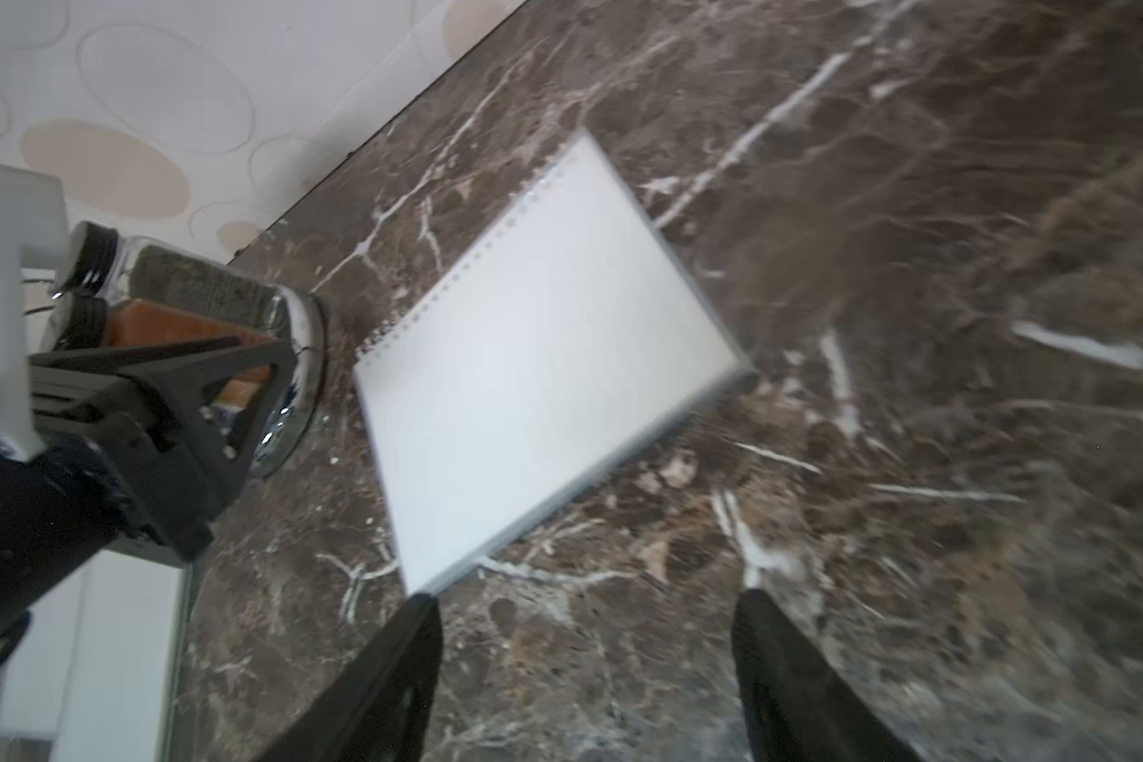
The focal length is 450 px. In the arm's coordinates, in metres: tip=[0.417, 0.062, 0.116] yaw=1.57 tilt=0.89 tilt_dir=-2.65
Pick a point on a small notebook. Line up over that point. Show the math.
Small notebook: at (560, 348)
Going straight down, the gripper lands at: (715, 563)
Error right in the image: about -0.072 m
Error up in the image: about 0.092 m
Image right, in the arm's axes = (cos(yaw), sin(yaw)) = (cos(1.57), sin(1.57)) = (0.001, 1.000)
Image up, in the arm's axes = (-sin(yaw), cos(yaw)) = (-1.000, 0.001)
Move = error right * image right + error up * image up = -0.072 * (0.001, 1.000) + 0.092 * (-1.000, 0.001) = (-0.092, -0.072) m
New position = tip + move = (0.417, 0.062) + (-0.092, -0.072) = (0.325, -0.010) m
Distance to move = sqrt((-0.092)^2 + (-0.072)^2) = 0.117 m
Already lined up (within 0.02 m)? 0.117 >= 0.02, so no
